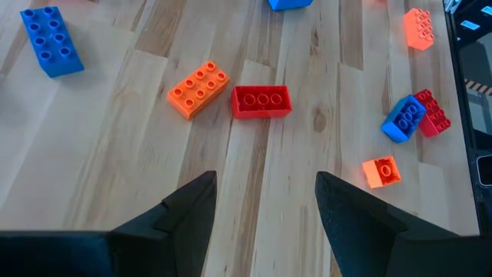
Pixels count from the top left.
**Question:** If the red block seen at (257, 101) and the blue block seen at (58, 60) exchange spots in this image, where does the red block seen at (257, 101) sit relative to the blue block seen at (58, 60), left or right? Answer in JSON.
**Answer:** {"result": "left"}

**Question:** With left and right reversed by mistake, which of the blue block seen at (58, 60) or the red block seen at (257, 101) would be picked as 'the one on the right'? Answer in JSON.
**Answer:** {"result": "the blue block"}

